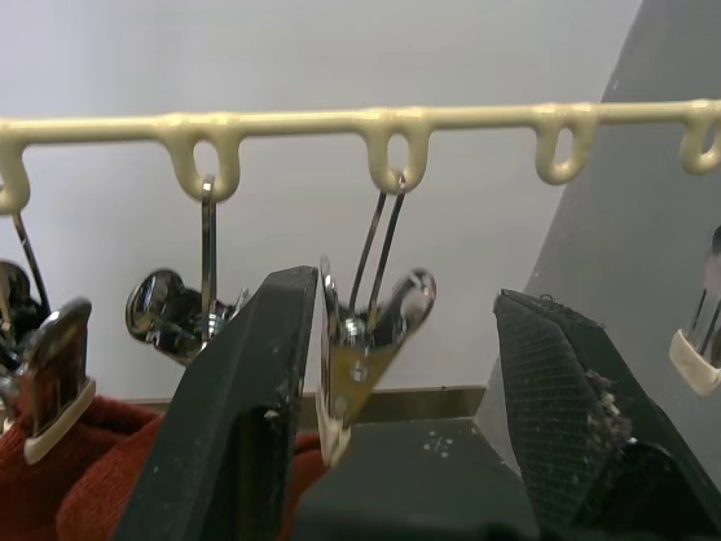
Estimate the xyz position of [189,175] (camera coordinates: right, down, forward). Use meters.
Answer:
(-0.048, -0.027, 0.142)

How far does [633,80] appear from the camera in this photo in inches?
29.88

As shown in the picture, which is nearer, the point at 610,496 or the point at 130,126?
the point at 610,496

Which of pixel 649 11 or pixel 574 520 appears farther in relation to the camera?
pixel 649 11

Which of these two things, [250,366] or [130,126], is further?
[130,126]

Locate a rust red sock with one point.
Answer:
(29,492)

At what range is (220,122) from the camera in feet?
0.427

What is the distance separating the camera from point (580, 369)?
0.072 m

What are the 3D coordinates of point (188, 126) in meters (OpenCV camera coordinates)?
(-0.044, -0.037, 0.129)

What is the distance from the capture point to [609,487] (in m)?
0.065

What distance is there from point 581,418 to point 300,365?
40mm

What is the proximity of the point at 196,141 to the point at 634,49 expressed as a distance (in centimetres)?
82.5

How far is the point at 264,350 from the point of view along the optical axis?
72 millimetres

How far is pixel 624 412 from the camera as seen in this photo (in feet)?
0.214

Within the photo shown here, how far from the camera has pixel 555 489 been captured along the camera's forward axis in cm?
7.3

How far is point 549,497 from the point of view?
0.244 feet

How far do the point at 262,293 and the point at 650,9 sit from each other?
2.833ft

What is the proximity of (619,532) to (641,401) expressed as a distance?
0.056 ft
